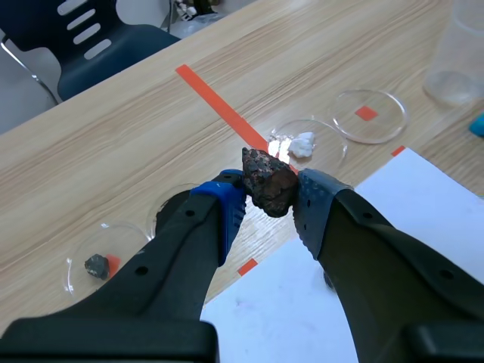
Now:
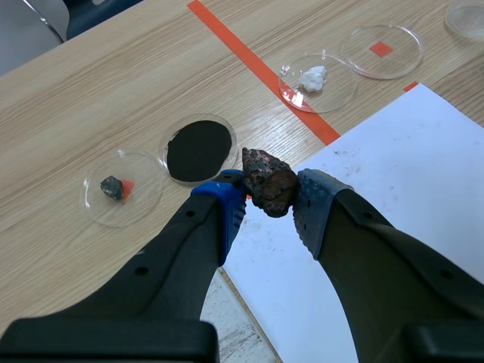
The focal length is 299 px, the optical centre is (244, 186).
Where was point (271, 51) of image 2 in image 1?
[259, 115]
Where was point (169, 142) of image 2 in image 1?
[158, 213]
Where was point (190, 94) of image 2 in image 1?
[179, 161]
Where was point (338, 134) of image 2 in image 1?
hidden
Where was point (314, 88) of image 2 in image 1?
[304, 154]
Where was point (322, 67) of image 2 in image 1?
[310, 133]
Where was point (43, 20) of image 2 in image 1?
[34, 76]
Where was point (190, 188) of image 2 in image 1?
hidden
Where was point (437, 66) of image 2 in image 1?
[421, 130]
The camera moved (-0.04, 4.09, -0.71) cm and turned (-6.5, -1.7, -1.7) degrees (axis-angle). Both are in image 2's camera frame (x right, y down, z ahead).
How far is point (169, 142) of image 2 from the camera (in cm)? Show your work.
Match in image 1: (158, 213)
Lens distortion: small
Without the rotation = (158, 213) rotated by (6.5, 1.7, 1.7) degrees = (168, 177)
Shift in y = 177 - 142 = 35 px
Pixels from centre = 177 - 186 = -9 px
Depth = (focal length * move down - pixels from centre * move ahead) / shift = (299 * 4.09 - (-9) * (-0.71)) / 35 = (1222.91 - 6.39) / 35 = 1216.52 / 35 = 34.8 cm
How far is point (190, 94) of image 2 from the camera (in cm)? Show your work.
Match in image 1: (179, 161)
Lens distortion: small
Without the rotation = (179, 161) rotated by (6.5, 1.7, 1.7) degrees = (189, 125)
Shift in y = 125 - 94 = 31 px
Pixels from centre = 125 - 186 = -61 px
Depth = (focal length * move down - pixels from centre * move ahead) / shift = (299 * 4.09 - (-61) * (-0.71)) / 31 = (1222.91 - 43.31) / 31 = 1179.6 / 31 = 38.1 cm
